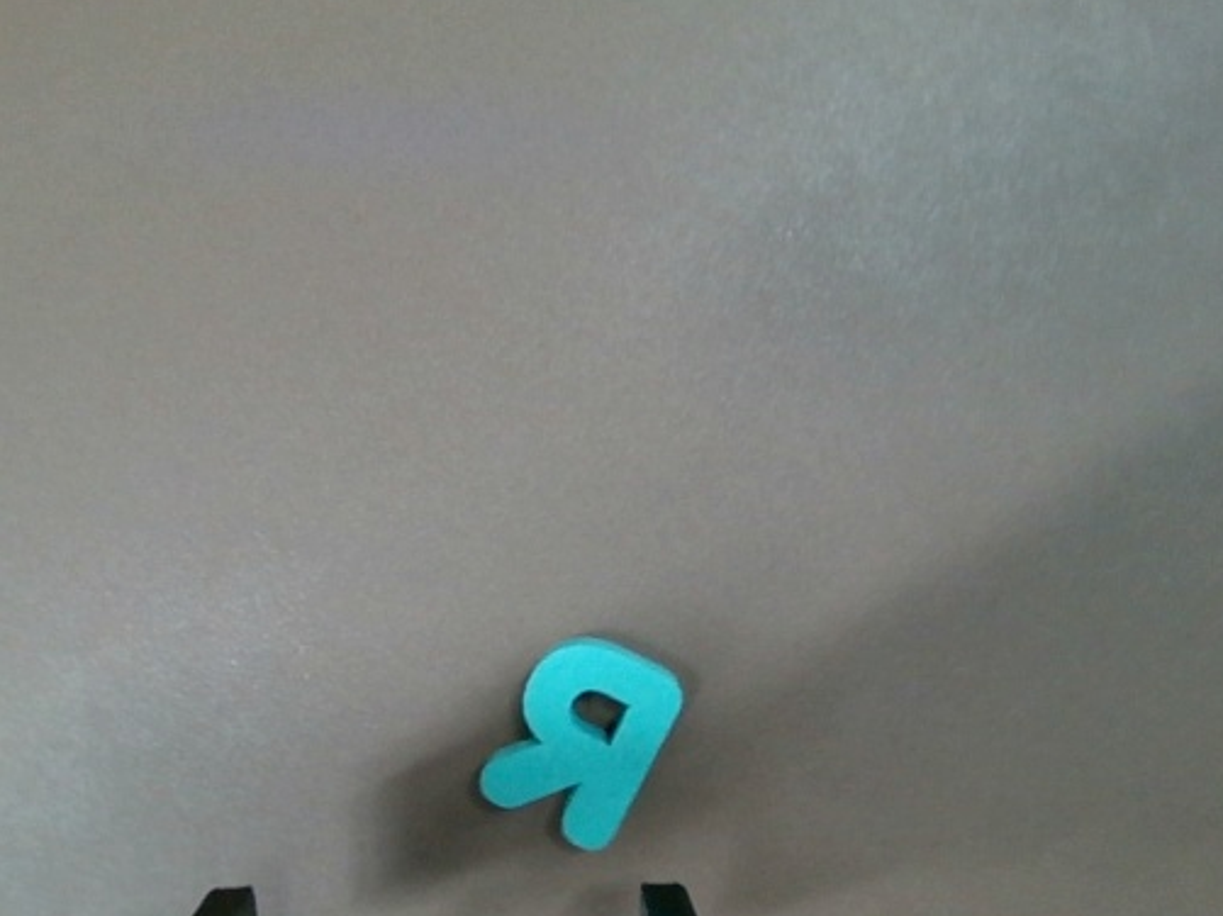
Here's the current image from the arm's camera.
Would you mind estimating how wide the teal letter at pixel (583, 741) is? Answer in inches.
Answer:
1.0
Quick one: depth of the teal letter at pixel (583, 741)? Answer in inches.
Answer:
6.5
